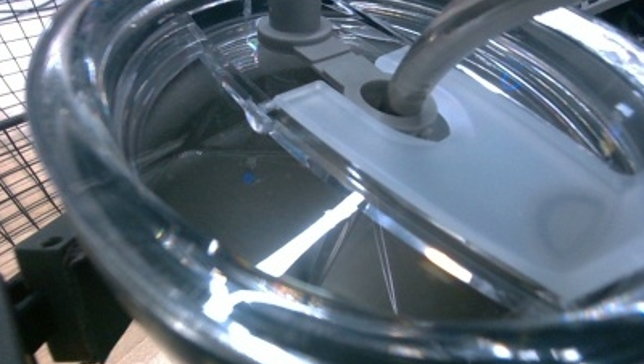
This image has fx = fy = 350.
Prompt: is the point at (8, 211) more distant from the lens than the point at (152, 351)
(Y/N)
Response: Y

Prompt: Report the point-to-point distance between the point at (139, 342) and the point at (132, 359). A rough figure will do.
Response: 8mm

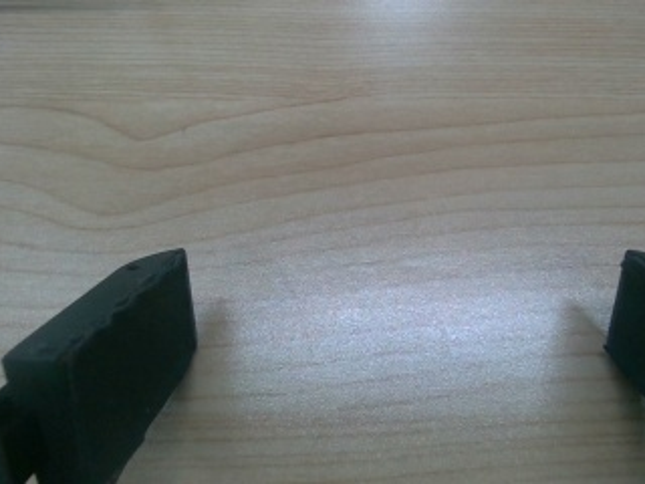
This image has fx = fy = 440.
Prompt: is the point at (621, 27) more distant from the lens than the point at (341, 343)
(Y/N)
Response: Y

Prompt: Report the point-to-point distance between the point at (341, 343) and the point at (571, 172). A rough figure will do.
Response: 78mm

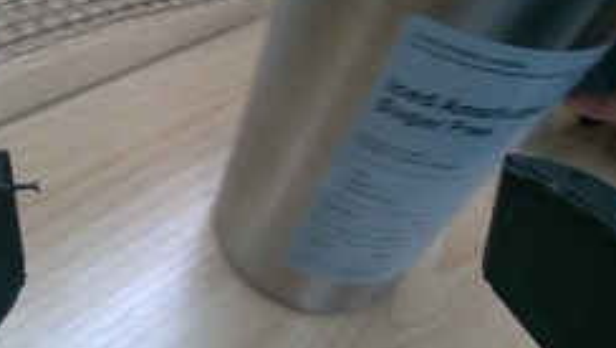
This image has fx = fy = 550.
Prompt: is the point at (220, 122) more distant from the lens than the point at (460, 49)
(Y/N)
Response: Y

Prompt: Report the point-to-point distance between the point at (233, 218) and the point at (205, 215). A rough figure will do.
Response: 29mm

